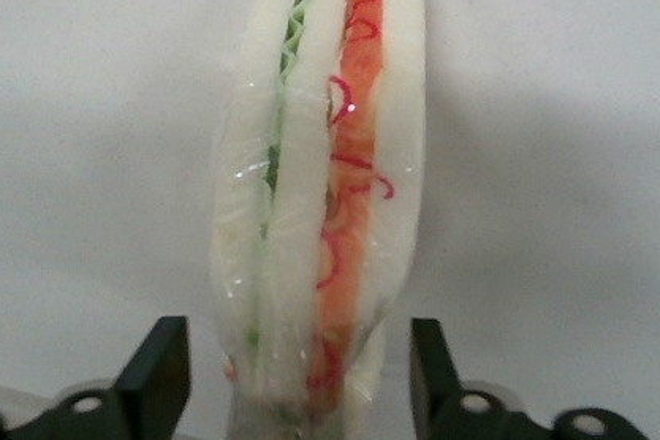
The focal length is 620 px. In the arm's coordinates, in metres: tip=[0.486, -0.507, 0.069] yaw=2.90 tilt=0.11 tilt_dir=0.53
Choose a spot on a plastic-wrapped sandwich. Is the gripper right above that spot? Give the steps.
Plastic-wrapped sandwich: at (320, 160)
Where the gripper would land: (302, 342)
Error right in the picture ≈ 0.007 m
Error up in the picture ≈ 0.051 m
Picture right, in the arm's axes = (cos(yaw), sin(yaw)) = (cos(2.90), sin(2.90)) = (-0.971, 0.239)
Picture up, in the arm's axes = (-sin(yaw), cos(yaw)) = (-0.239, -0.971)
Move = error right × picture right + error up × picture up = 0.007 × (-0.971, 0.239) + 0.051 × (-0.239, -0.971) = (-0.019, -0.048) m
New position = tip + move = (0.486, -0.507) + (-0.019, -0.048) = (0.467, -0.555) m
Length of the move = √((-0.019)² + (-0.048)²) = 0.052 m
Lined up (within 0.02 m)? 0.052 ≥ 0.02, so no
